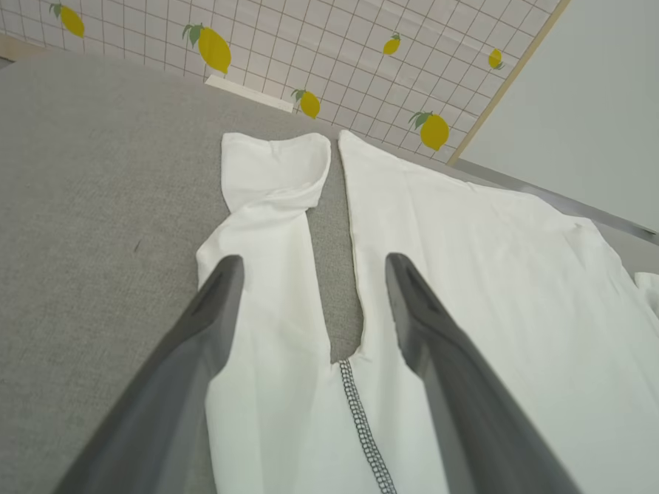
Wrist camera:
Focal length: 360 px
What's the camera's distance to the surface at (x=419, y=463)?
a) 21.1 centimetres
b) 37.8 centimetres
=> a
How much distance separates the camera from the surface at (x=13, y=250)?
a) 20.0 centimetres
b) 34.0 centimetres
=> a
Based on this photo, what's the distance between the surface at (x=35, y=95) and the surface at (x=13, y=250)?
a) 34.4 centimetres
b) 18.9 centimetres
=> b
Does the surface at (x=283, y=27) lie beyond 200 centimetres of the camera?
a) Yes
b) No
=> b
